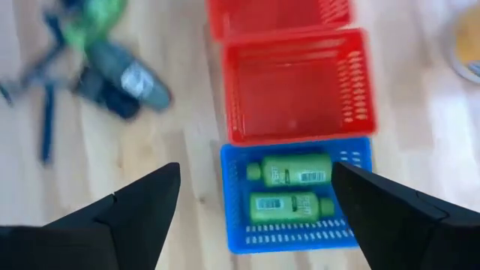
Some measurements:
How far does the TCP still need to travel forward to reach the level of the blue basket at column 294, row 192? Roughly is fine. Something like 15 cm.
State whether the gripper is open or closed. It is open.
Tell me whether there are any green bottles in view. Yes, there are green bottles in view.
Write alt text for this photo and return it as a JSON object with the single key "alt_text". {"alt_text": "Overhead view past two dark gripper fingers of red and blue plastic baskets on a light wooden surface, with two green bottles lying in the blue basket."}
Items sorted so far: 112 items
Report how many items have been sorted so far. So far, 112 items have been sorted.
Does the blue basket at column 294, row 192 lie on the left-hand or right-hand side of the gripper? Easy: right.
